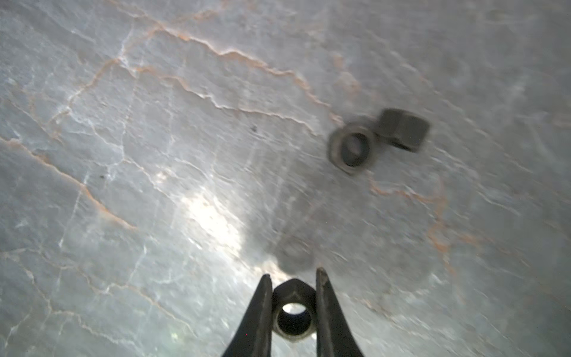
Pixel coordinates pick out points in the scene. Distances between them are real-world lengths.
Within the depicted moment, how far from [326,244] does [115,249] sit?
11.4 cm

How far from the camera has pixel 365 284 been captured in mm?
115

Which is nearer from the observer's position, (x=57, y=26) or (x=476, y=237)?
(x=57, y=26)

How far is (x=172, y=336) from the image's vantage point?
0.387 feet

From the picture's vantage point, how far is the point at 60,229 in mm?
106

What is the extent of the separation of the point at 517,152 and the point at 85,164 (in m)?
0.221

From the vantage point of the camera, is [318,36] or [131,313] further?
[131,313]

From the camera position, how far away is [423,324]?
0.396 ft

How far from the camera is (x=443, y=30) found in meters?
0.094

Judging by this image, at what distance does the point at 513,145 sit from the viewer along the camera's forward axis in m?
0.104

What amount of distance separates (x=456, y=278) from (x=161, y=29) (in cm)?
19.5

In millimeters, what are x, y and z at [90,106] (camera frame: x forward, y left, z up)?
(96, 95, 30)

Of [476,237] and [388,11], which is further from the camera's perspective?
[476,237]

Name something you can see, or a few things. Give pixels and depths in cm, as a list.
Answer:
- dark nut [293,290]: 8.7 cm
- table [154,154]: 10.0 cm

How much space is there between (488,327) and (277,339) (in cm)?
12.9

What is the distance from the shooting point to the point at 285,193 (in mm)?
105

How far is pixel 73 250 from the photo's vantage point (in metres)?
0.108

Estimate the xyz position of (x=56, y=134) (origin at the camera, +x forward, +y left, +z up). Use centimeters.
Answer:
(9.8, 11.3, 1.8)
